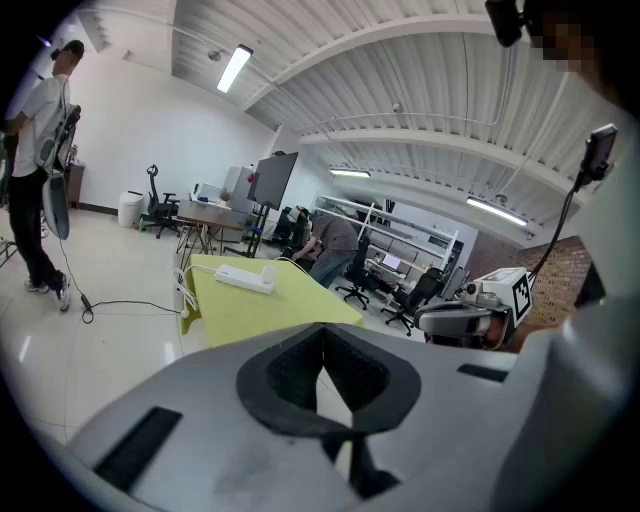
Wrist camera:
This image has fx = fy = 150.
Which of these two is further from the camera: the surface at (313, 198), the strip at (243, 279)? The surface at (313, 198).
